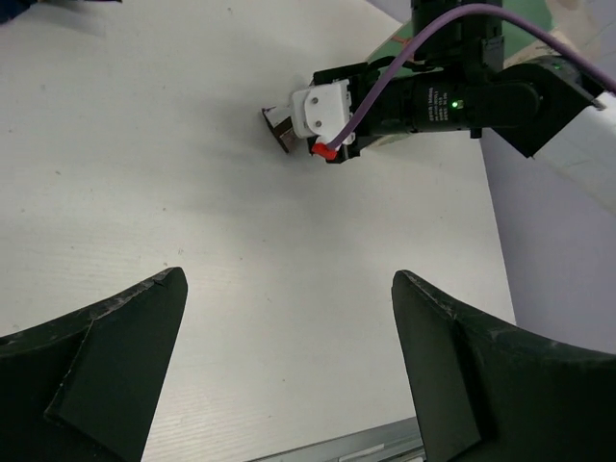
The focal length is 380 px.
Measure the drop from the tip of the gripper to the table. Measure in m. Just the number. 0.24
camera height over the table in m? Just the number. 0.37
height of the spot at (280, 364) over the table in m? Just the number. 0.00
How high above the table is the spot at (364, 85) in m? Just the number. 0.15
